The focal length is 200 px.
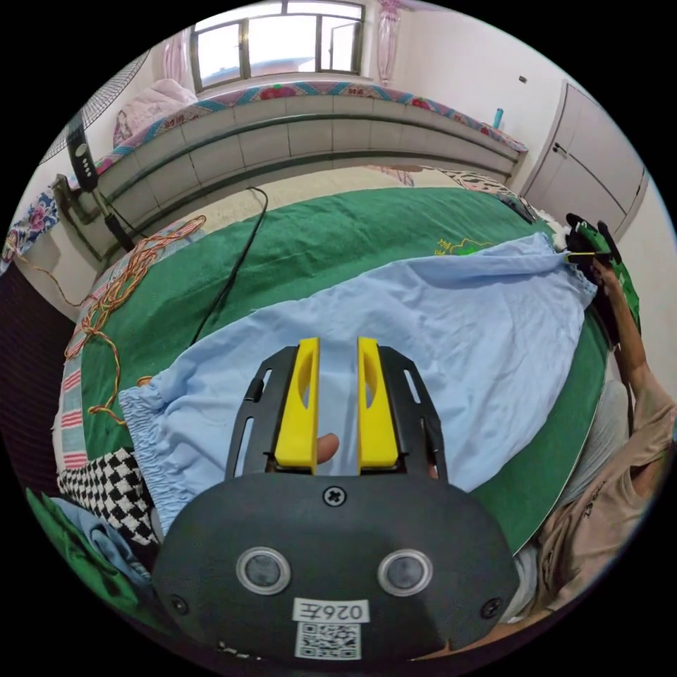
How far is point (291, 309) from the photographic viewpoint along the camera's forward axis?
10.20 inches

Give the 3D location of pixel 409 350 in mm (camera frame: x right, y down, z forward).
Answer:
(95, 8, 264)

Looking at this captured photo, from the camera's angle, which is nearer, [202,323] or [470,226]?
[202,323]

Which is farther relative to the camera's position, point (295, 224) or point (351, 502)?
point (295, 224)

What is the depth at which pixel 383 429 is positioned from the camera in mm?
72

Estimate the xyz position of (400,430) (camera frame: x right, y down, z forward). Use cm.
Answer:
(2.3, 3.4, 7.1)

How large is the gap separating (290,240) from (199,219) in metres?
0.37

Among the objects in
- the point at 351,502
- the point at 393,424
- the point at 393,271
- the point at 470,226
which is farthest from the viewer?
the point at 470,226

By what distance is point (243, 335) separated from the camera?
236mm

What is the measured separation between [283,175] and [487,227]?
1.04 metres

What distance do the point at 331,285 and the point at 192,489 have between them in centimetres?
35.0

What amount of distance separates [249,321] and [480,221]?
0.71 metres

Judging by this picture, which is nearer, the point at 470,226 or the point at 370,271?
the point at 370,271

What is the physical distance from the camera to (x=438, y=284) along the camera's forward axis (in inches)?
12.71

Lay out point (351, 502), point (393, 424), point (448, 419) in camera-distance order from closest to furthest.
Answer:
1. point (351, 502)
2. point (393, 424)
3. point (448, 419)

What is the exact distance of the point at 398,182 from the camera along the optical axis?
541 mm

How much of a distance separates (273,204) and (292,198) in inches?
2.24

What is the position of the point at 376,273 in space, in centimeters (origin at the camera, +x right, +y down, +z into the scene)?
(5.6, -11.0, 29.8)

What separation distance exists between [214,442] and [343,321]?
21.0 centimetres

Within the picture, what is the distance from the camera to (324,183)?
20.16 inches

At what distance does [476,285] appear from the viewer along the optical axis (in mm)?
339

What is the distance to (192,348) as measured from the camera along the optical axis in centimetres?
20.2

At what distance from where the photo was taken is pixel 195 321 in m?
0.30
